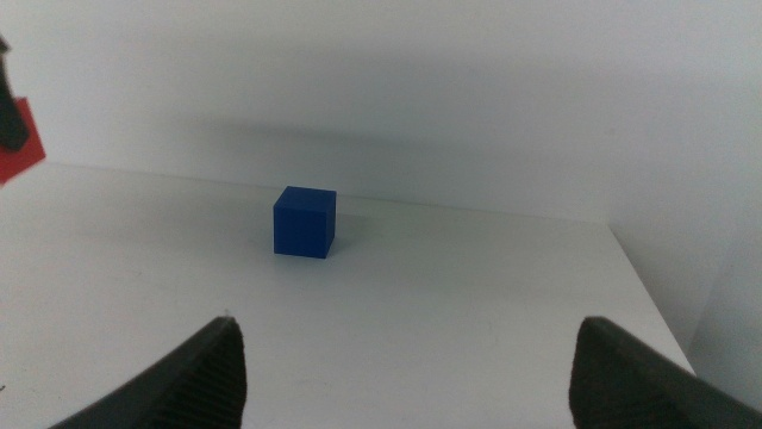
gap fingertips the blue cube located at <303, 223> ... 39 centimetres
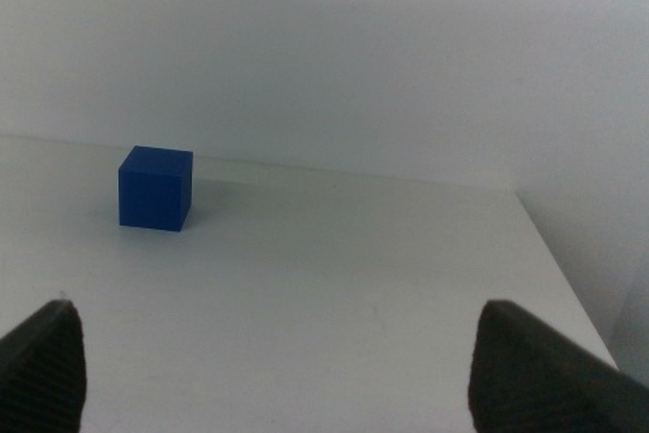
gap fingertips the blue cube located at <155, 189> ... 39 centimetres
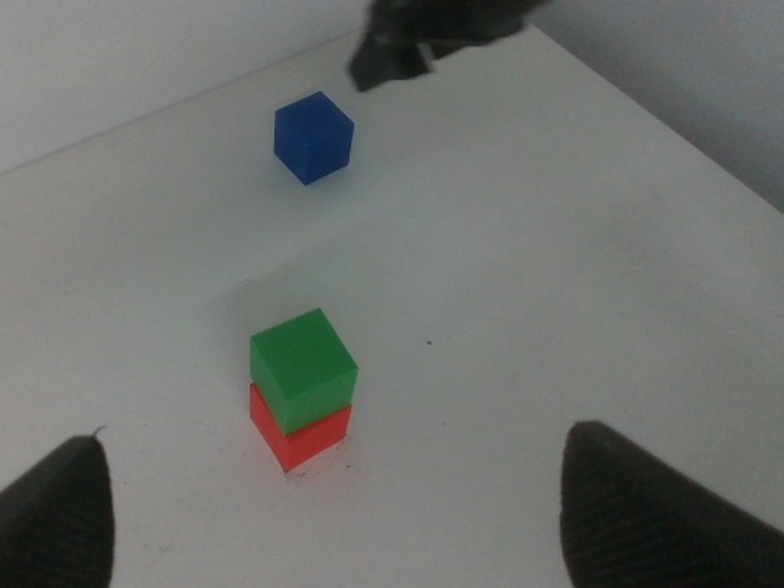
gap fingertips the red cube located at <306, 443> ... 38 centimetres
